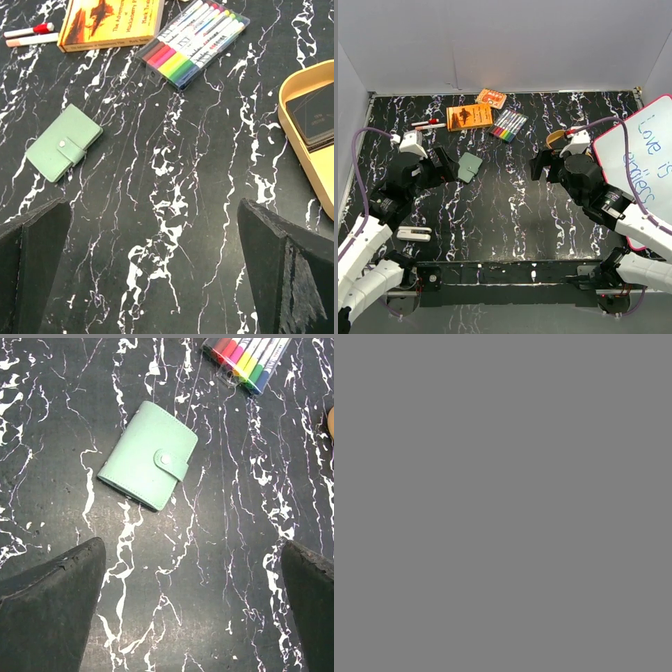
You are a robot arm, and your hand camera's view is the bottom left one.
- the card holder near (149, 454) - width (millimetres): 82
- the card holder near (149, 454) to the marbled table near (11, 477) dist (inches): 5
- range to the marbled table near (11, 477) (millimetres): 284
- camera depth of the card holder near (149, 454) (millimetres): 329
